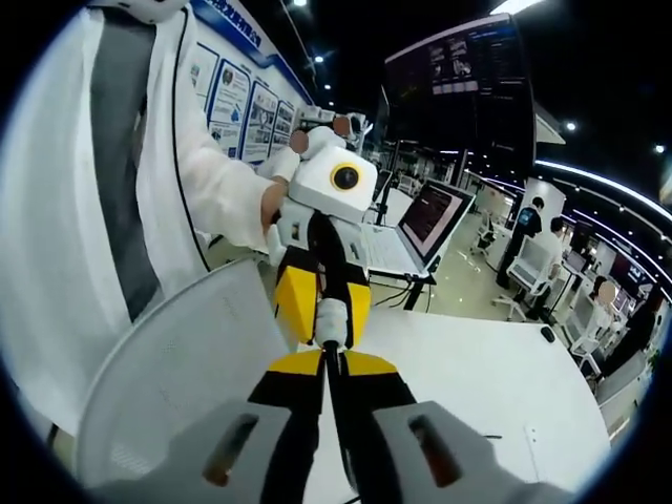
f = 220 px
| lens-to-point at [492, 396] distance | 35.8 centimeters |
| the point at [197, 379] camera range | 18.7 centimeters |
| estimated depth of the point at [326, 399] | 33.9 centimeters |
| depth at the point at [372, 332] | 53.2 centimeters |
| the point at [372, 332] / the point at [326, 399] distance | 23.1 centimeters |
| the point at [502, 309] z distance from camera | 221.8 centimeters |
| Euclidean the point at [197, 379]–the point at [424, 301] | 223.4 centimeters |
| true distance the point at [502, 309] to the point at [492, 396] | 259.3 centimeters |
